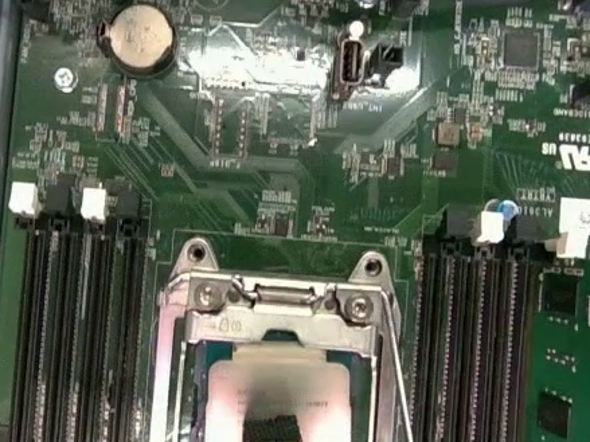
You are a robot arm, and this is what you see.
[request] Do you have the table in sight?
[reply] no
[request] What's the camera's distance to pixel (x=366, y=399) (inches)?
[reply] 6.5 in
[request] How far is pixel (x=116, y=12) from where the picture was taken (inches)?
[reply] 6.4 in
